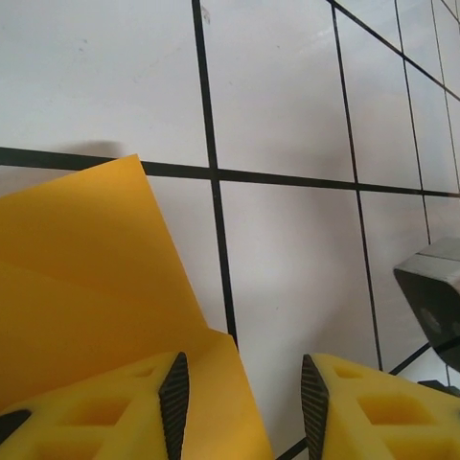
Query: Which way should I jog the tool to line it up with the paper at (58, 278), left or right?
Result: left
